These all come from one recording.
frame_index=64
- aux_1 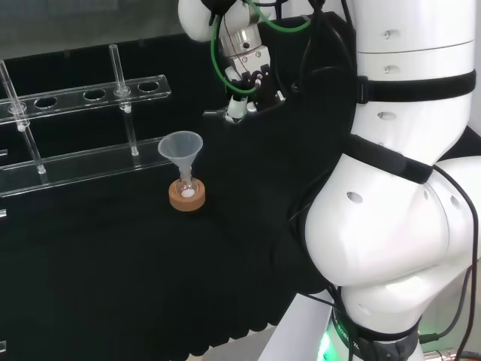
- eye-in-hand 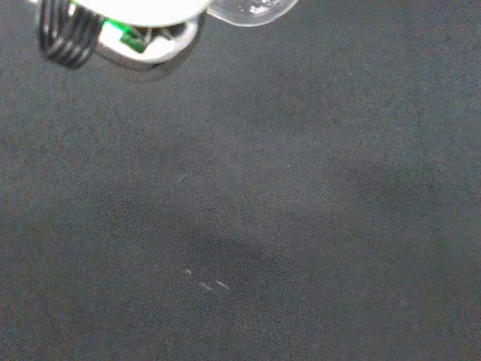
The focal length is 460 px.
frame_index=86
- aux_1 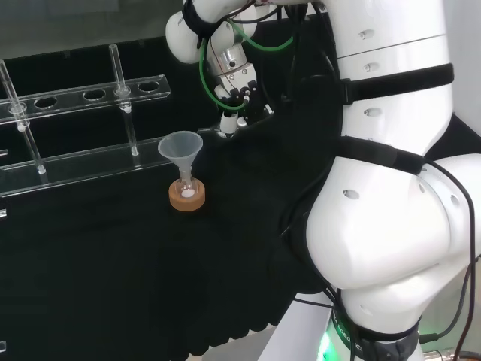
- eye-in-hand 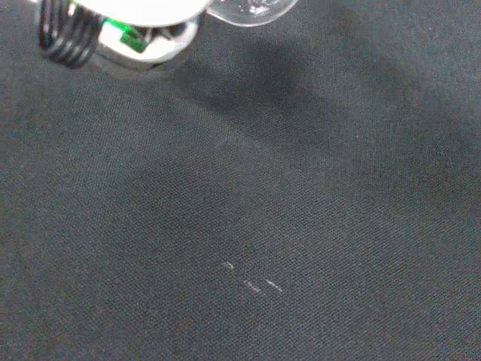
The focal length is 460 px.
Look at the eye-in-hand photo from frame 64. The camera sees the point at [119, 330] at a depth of one hundred seventy millimetres.
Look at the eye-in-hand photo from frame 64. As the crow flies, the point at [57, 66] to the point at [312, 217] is one hundred thirty-seven millimetres.
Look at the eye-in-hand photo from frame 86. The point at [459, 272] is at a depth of one hundred fifty-five millimetres.
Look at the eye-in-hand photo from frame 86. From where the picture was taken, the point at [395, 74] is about one hundred eighty-three millimetres away.
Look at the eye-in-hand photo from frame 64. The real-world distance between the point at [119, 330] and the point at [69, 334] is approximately seventeen millimetres.
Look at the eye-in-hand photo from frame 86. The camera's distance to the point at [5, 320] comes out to one hundred twenty-one millimetres.
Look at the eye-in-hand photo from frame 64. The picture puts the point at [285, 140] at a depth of two hundred nineteen millimetres.
